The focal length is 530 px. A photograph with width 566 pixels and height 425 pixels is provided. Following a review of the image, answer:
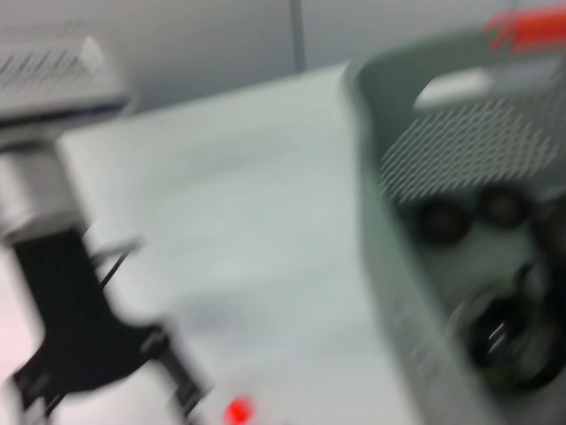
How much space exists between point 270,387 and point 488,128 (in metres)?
0.278

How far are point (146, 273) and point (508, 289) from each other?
324 mm

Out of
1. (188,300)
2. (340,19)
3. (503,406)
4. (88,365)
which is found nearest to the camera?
(88,365)

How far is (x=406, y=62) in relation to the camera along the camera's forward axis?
381 millimetres

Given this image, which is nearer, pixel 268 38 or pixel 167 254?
pixel 167 254

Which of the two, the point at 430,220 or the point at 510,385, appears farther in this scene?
the point at 430,220

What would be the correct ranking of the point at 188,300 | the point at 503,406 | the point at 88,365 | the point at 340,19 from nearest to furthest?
the point at 88,365, the point at 503,406, the point at 188,300, the point at 340,19

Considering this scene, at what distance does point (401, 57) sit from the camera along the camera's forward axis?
0.378 metres

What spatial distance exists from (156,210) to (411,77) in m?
0.295

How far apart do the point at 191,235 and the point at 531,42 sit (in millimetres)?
339

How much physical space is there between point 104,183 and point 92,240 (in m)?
0.079

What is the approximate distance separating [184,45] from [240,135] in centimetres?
17.5

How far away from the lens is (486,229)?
0.499 meters

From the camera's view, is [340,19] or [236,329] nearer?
[236,329]

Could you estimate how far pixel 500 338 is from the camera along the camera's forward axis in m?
0.433

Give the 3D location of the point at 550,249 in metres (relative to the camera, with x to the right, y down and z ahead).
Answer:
(0.217, 0.027, 0.448)

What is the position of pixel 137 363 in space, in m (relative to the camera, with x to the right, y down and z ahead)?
(-0.092, 0.090, 0.329)

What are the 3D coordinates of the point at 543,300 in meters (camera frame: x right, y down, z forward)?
(0.213, 0.071, 0.452)

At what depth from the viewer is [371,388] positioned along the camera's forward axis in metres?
0.414

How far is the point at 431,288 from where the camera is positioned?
473mm

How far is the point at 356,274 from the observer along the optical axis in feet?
1.581

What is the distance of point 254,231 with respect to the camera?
0.527 m

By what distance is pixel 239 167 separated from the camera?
1.935 feet
